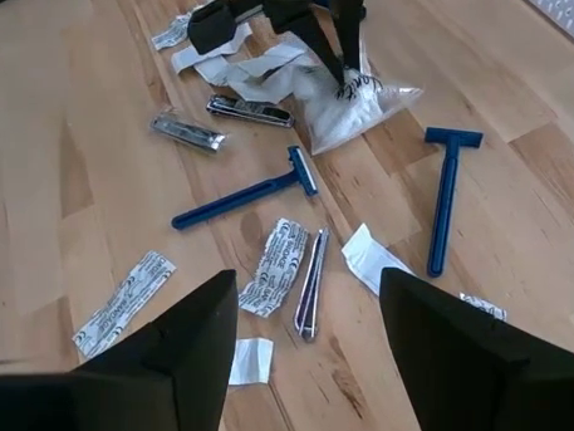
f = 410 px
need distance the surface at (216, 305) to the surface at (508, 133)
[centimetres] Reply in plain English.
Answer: The estimated distance from the surface at (508, 133) to the surface at (216, 305) is 29.7 cm.
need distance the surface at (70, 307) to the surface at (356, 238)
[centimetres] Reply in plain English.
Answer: The estimated distance from the surface at (356, 238) to the surface at (70, 307) is 22.3 cm.
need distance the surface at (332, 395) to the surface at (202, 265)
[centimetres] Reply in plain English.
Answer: The estimated distance from the surface at (202, 265) to the surface at (332, 395) is 12.8 cm.
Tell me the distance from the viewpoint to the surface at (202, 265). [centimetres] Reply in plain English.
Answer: The surface at (202, 265) has a depth from the camera of 30.5 cm.
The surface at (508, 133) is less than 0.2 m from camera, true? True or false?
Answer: False
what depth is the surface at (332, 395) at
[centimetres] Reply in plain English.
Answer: In this image, the depth of the surface at (332, 395) is roughly 25.3 cm.
